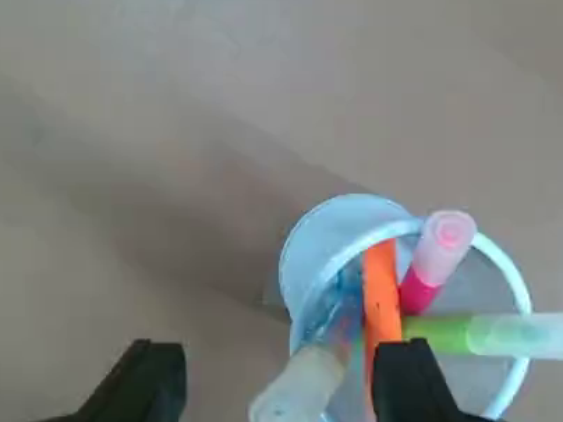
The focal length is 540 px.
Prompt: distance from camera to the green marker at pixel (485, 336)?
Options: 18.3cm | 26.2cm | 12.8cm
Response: 18.3cm

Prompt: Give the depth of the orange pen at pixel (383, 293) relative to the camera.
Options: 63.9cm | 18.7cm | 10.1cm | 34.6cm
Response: 18.7cm

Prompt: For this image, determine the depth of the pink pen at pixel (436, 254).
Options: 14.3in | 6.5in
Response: 6.5in

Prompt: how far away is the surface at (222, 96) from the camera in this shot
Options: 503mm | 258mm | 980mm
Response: 258mm

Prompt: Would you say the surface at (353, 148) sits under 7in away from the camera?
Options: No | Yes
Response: No

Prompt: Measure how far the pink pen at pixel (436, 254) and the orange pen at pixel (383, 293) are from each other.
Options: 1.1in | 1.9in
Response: 1.1in

